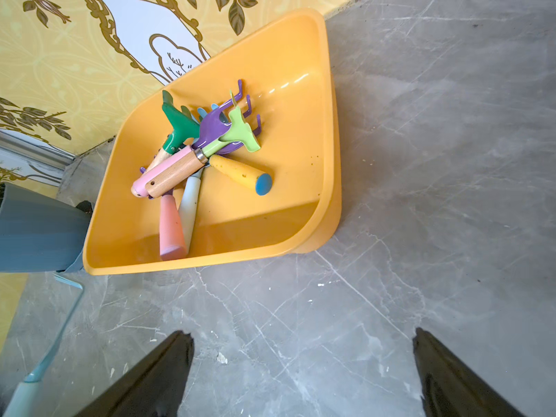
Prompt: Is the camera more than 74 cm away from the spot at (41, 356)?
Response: No

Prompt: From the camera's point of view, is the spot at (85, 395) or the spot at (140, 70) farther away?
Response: The spot at (140, 70)

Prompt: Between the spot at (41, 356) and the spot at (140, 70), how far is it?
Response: 51.5 cm

